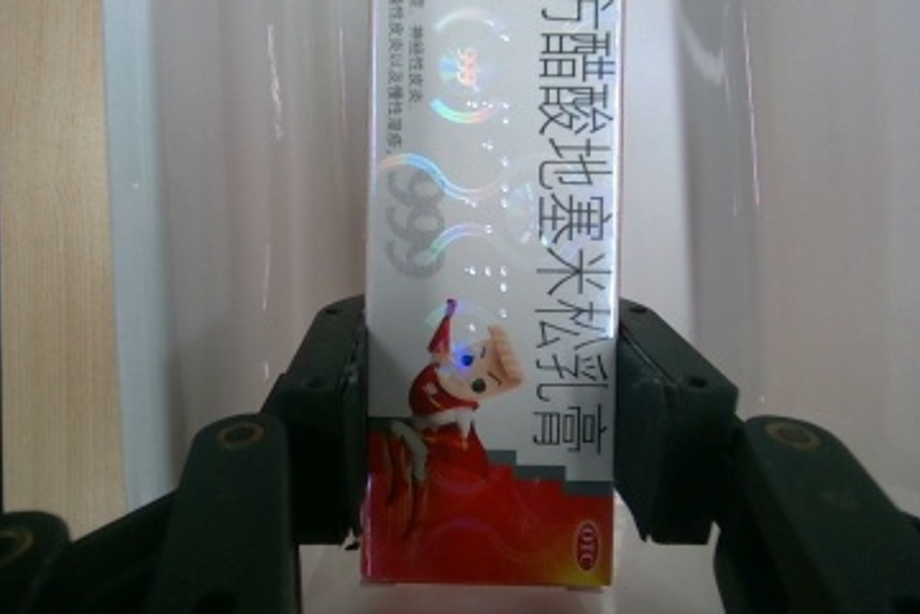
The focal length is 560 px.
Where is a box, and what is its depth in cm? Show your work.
Pixel: (491, 223)
Opposite edges: (369, 289), (617, 293)
Apparent size = √((617 − 369)² + (293 − 289)²) = 248 px
Physical size ≈ 4.0 cm
Distance = focal length × physical size ÷ apparent size = 560 × 4.0 ÷ 248 = 9.0 cm
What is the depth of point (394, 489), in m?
0.090
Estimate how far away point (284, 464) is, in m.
0.064
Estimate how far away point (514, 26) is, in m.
0.090
